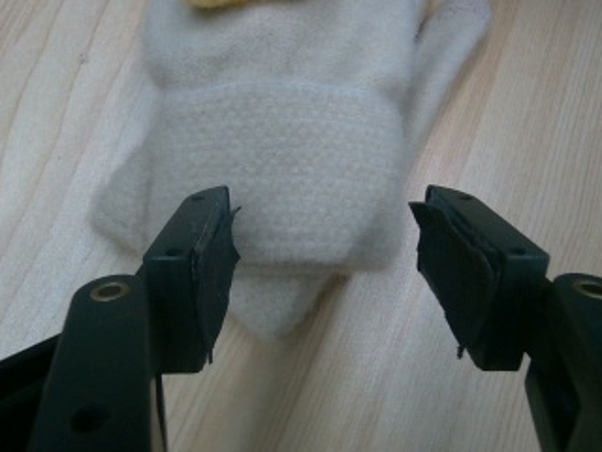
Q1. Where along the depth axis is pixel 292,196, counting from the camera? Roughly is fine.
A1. 122 millimeters

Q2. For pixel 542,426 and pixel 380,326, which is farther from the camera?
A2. Pixel 380,326

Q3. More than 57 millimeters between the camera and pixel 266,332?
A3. Yes

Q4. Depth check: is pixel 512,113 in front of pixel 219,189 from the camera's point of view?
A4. No

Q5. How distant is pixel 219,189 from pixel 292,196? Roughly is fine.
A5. 26 millimeters

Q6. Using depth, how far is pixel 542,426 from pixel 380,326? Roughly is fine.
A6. 74 millimeters

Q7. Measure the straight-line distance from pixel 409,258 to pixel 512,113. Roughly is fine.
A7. 80 millimeters

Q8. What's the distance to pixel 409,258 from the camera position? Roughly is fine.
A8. 150 millimeters

